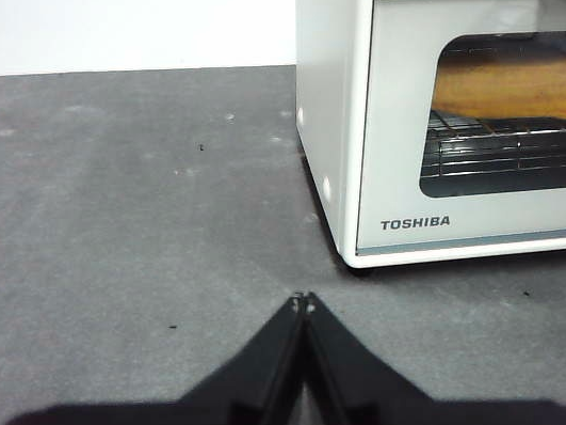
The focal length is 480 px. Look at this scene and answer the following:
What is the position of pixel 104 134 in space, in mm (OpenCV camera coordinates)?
(-185, -82, 515)

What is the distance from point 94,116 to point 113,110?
0.96 inches

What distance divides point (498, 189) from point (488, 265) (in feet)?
0.240

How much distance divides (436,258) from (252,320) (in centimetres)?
11.5

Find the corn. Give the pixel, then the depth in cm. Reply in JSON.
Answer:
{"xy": [536, 88], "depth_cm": 25.1}

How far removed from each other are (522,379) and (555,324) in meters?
0.051

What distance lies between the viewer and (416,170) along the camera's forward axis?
0.825 ft

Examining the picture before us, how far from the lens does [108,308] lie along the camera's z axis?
0.298 m

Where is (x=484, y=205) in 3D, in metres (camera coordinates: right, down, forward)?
(0.113, -0.004, 0.269)

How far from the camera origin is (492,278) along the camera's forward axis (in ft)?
1.011

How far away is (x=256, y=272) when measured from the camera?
12.63 inches

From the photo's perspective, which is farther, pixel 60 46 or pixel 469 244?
pixel 60 46

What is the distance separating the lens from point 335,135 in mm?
272

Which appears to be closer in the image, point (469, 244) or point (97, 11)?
point (469, 244)

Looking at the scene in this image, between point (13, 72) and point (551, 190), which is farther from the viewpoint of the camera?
point (13, 72)

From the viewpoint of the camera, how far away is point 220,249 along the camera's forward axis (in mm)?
343

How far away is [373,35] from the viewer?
211mm

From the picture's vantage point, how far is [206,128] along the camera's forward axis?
522mm
